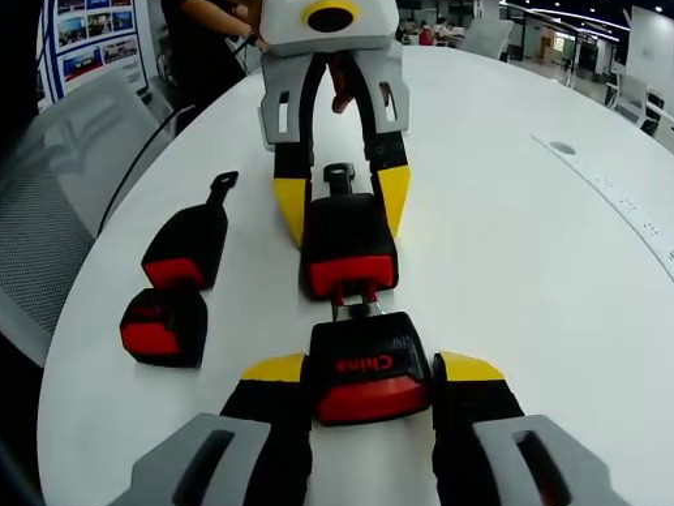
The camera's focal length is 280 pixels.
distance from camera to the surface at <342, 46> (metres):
0.128
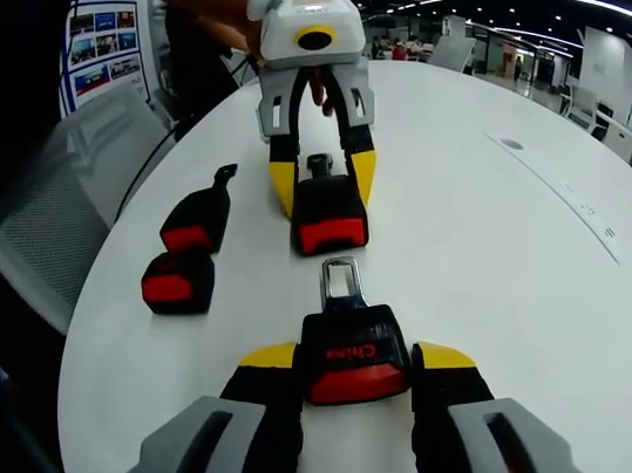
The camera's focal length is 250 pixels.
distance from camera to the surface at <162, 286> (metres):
0.142
